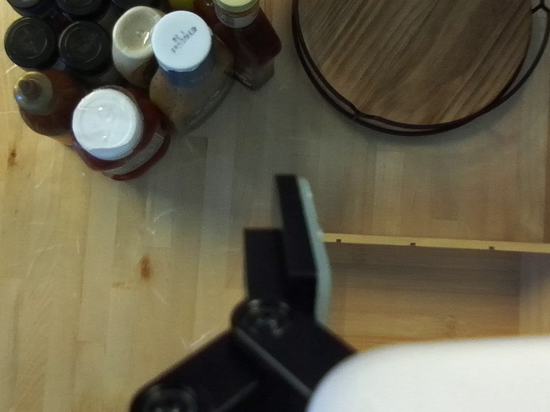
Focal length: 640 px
<question>Planning a pinch grasp on the white lid at (106, 118): how wide is it?</question>
<answer>5.5 centimetres.</answer>
